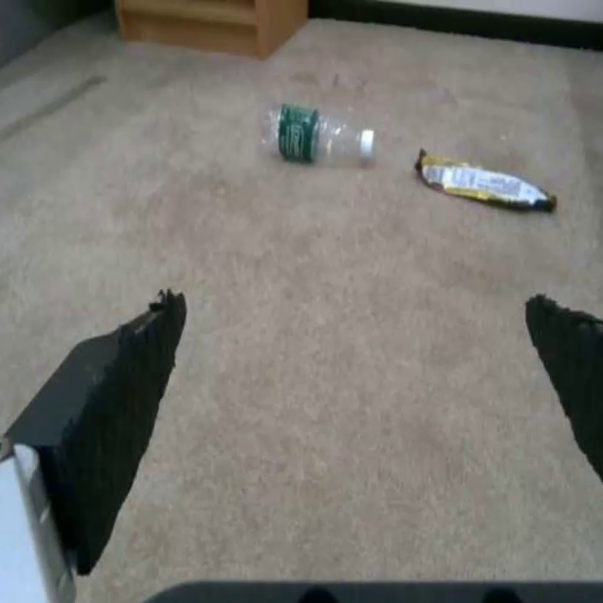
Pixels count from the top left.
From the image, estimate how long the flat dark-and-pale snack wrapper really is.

7.8 in

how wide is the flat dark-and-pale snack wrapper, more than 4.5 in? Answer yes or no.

no

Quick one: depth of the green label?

25.3 in

